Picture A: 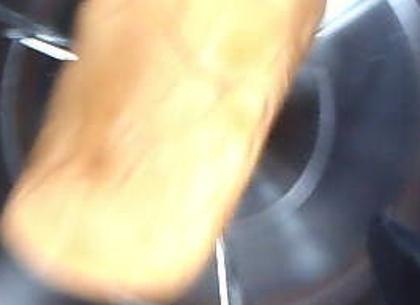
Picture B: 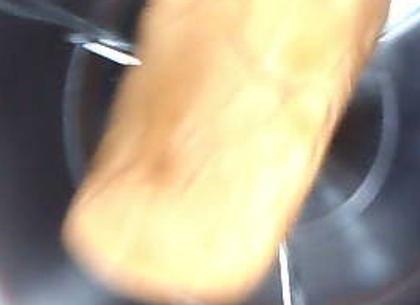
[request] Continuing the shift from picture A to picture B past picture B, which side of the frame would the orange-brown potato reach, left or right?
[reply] right
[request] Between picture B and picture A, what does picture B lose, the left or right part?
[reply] right
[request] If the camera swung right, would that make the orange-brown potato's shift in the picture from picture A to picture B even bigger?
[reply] no
